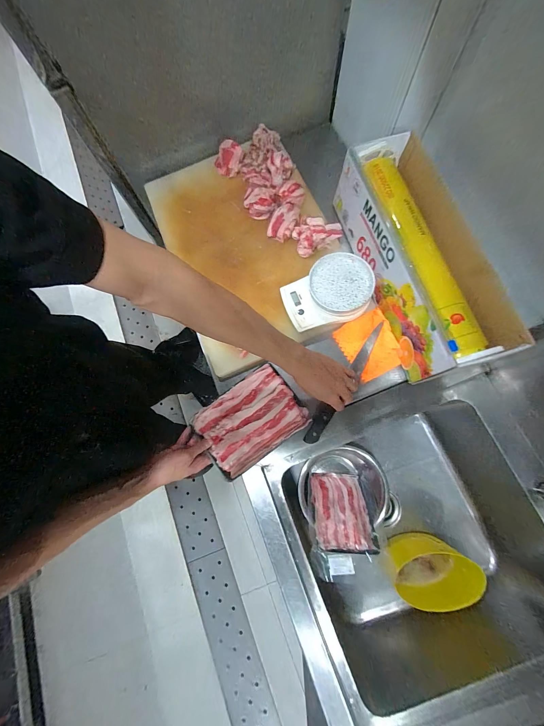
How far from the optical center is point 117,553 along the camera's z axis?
1166 millimetres

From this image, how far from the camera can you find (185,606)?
3.764ft

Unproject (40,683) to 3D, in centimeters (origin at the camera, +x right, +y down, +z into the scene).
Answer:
(-97.9, 135.6, 101.3)

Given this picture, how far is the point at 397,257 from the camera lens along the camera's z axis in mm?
506

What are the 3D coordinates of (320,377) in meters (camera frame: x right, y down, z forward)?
(0.085, 0.028, 0.462)

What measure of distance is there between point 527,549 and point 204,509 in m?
1.167

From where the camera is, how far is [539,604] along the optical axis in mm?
579

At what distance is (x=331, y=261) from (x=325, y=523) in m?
0.666

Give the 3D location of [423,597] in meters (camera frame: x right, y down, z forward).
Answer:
(0.364, 0.570, 0.619)

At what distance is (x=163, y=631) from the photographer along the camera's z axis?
114.0cm

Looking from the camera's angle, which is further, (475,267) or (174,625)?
(174,625)

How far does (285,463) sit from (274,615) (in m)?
0.997

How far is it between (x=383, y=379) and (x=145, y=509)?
1.301 m

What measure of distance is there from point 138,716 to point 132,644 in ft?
0.943

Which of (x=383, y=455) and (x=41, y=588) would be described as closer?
(x=383, y=455)

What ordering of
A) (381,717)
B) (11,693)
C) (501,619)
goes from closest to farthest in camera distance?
(381,717) → (501,619) → (11,693)

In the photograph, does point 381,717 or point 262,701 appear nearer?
point 381,717

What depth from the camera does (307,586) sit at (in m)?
0.540

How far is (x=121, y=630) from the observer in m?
1.097

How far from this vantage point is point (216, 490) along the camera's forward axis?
4.100ft

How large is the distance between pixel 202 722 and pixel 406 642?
1188 millimetres

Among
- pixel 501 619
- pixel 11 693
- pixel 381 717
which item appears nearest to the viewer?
pixel 381 717

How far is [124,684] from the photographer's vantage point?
3.444ft
